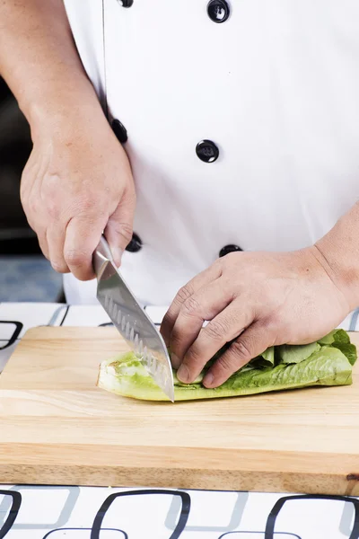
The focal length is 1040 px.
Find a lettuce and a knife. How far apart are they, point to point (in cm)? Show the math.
Lettuce: pixel (247, 378), depth ≈ 78.3 cm
Knife: pixel (131, 318), depth ≈ 75.5 cm
Offset in the image plane ≈ 9.7 cm
Depth offset = 78.3 - 75.5 = 2.8 cm
Straight-line distance = sqrt(offset in the image plane^2 + depth offset^2) = sqrt(9.7^2 + 2.8^2) = 10.1 cm
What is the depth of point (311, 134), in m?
0.803
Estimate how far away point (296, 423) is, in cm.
74.2
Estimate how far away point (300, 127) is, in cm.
80.2
